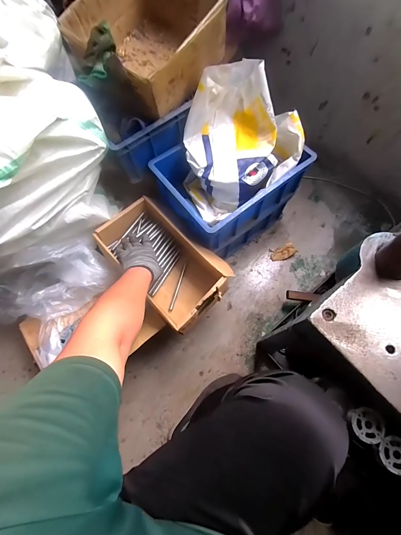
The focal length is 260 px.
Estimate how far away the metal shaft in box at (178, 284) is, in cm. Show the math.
Edge pixels: (185, 262), (170, 312)
Real size ≈ 15.6 cm
Size in pixels = sqrt((185 - 170)^2 + (312 - 262)^2) = 52 px
Depth = focal length * real size / size in pixels = 260 * 15.6 / 52 = 78.0 cm
